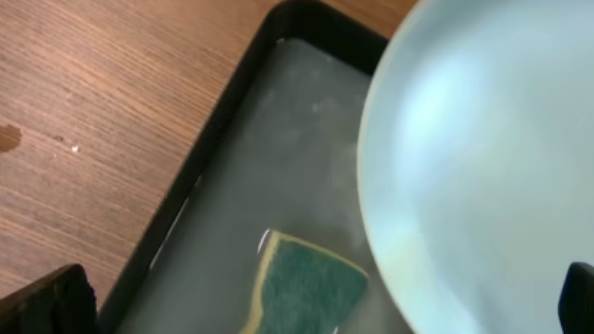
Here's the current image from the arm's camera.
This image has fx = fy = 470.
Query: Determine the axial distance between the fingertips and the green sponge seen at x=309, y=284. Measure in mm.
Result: 130 mm.
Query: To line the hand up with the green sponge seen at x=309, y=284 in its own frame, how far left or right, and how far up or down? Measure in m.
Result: Left 0.010 m, then down 0.128 m.
